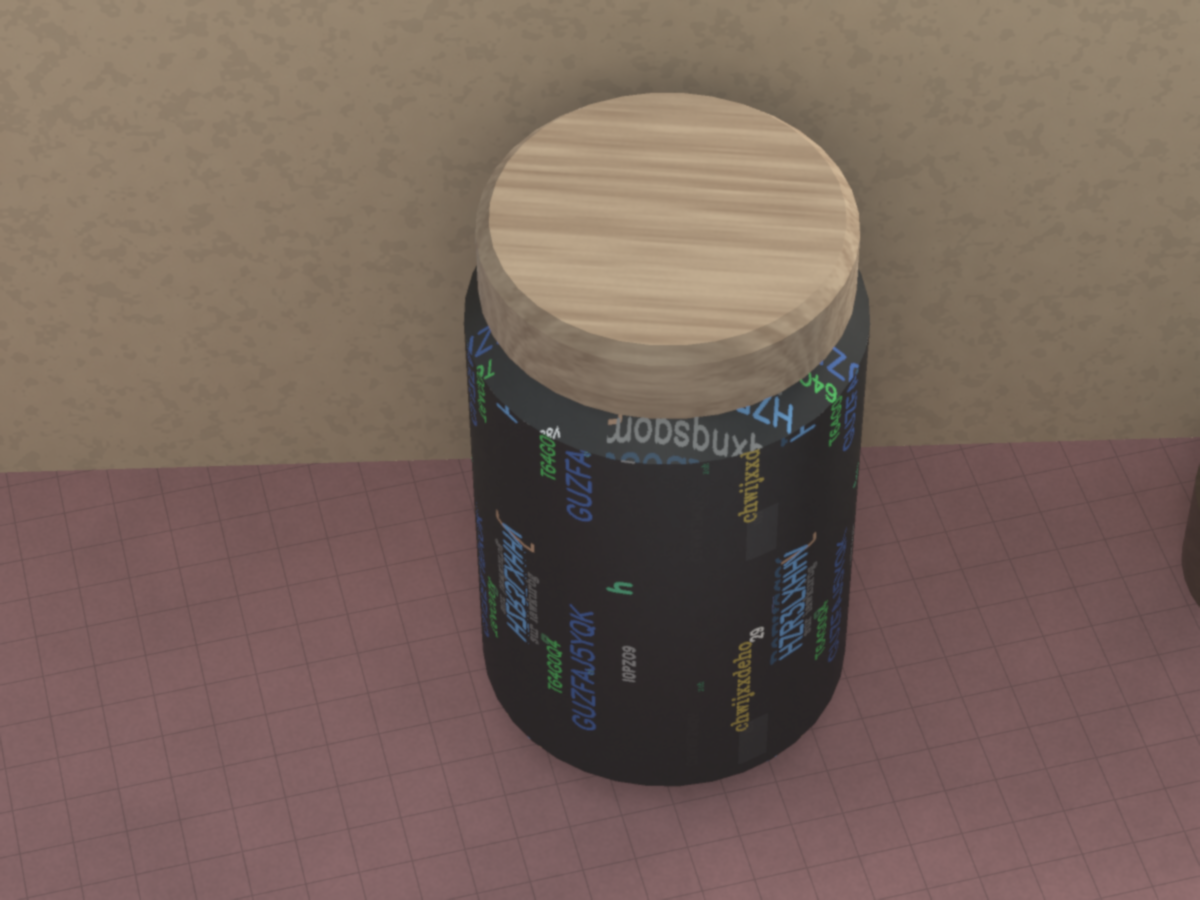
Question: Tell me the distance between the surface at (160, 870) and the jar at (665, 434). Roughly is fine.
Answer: Around 12 cm.

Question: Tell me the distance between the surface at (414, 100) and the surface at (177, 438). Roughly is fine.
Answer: Around 9 cm.

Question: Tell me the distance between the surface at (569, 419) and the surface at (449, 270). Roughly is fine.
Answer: Around 8 cm.

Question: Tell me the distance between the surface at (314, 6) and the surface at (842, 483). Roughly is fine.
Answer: Around 11 cm.

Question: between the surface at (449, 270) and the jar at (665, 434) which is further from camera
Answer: That's the surface at (449, 270).

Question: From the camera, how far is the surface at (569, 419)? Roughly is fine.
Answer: I'd estimate 47 cm.

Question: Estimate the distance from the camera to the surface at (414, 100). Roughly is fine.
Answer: Somewhere near 52 cm.

